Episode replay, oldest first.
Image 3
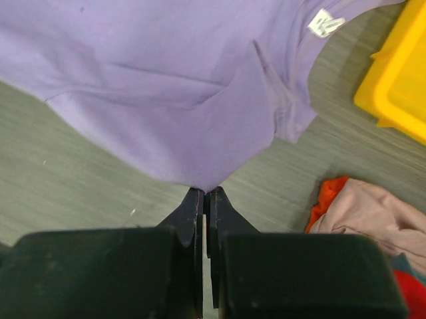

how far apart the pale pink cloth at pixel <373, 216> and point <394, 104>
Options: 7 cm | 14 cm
14 cm
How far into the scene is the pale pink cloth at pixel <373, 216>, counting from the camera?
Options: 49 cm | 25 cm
25 cm
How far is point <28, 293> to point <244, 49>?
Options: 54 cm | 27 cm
27 cm
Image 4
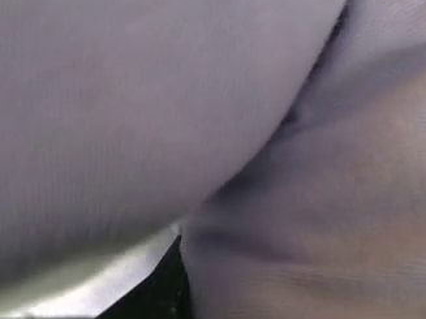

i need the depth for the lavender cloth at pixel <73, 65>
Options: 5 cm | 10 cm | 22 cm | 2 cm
10 cm
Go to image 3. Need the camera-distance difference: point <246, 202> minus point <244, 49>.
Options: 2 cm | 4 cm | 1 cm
4 cm
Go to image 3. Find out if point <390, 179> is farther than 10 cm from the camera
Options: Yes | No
Yes
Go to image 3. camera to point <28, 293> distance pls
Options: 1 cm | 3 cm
3 cm
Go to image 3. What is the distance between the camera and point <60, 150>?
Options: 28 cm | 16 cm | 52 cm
28 cm
